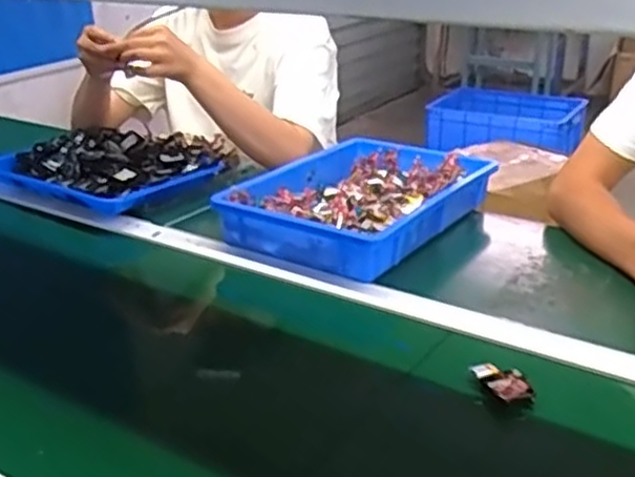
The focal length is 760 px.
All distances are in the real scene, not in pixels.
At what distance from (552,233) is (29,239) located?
0.739m

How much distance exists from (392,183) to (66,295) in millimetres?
546

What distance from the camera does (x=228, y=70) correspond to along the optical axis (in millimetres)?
1280

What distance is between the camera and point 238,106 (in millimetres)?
1106

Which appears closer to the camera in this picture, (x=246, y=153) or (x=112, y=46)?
(x=112, y=46)

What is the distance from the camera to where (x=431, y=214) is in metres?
0.931

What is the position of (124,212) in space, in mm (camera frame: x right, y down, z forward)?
(-262, -35, 1023)

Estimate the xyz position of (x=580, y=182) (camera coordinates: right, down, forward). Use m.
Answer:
(0.324, -0.069, 0.959)

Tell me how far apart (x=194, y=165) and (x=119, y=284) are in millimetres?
234

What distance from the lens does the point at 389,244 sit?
0.854m

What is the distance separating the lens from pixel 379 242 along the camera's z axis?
0.841 m

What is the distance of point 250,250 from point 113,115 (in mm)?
519

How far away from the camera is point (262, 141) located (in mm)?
1150

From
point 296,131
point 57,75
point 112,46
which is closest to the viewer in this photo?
point 112,46

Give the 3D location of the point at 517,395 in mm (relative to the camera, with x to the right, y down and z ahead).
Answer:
(170, 134, 660)

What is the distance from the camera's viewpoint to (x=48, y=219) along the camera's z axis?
1081mm

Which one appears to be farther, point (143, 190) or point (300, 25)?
point (300, 25)

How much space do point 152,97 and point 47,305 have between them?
41.3cm

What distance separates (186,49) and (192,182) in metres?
0.185

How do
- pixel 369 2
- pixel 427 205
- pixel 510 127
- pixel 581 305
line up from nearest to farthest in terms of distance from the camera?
1. pixel 369 2
2. pixel 581 305
3. pixel 427 205
4. pixel 510 127

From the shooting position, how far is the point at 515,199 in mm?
2188

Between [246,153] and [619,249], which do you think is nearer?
[619,249]

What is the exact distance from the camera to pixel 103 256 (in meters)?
1.101
